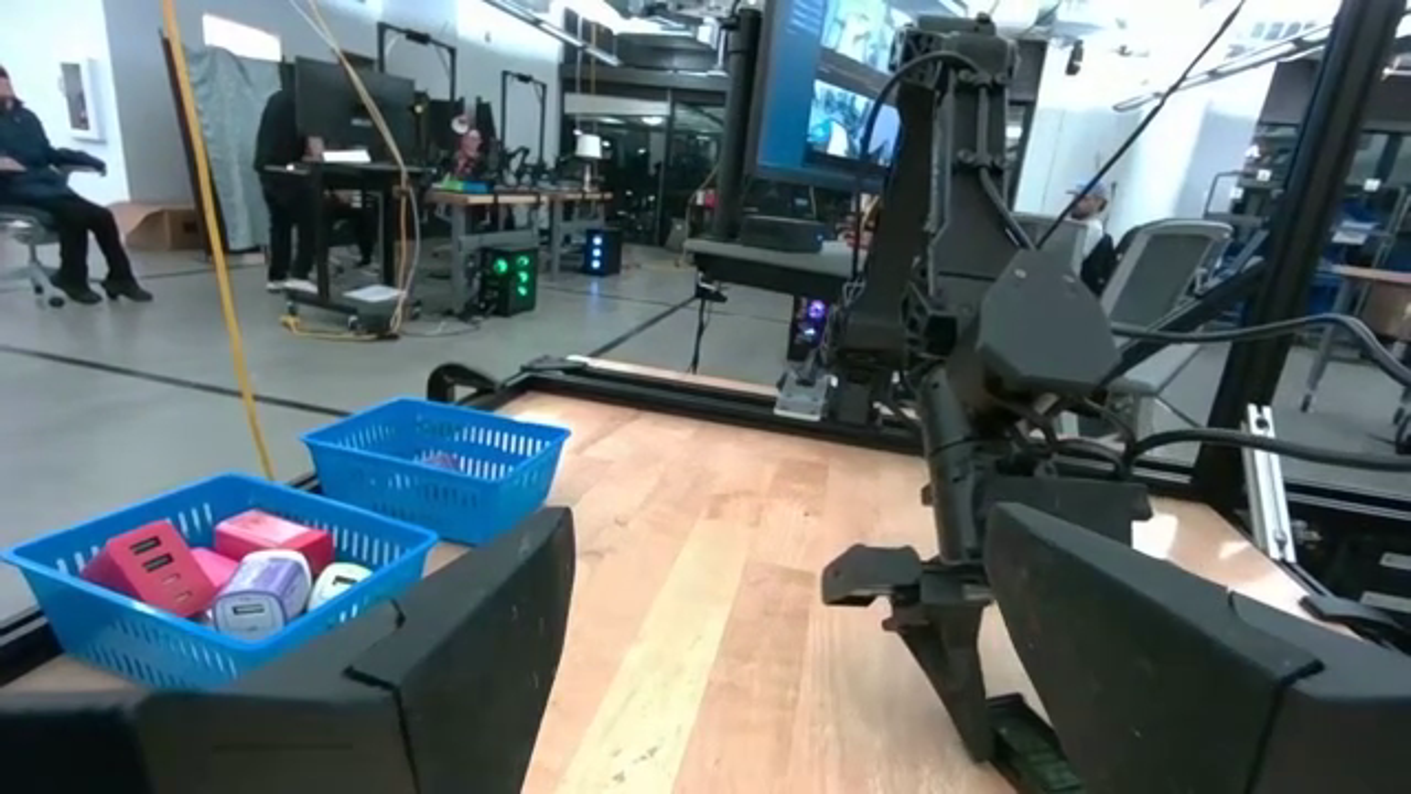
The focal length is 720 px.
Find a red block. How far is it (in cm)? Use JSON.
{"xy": [252, 532], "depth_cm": 36.7}
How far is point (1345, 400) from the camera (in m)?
4.08
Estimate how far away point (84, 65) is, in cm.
408.0
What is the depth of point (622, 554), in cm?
48.6
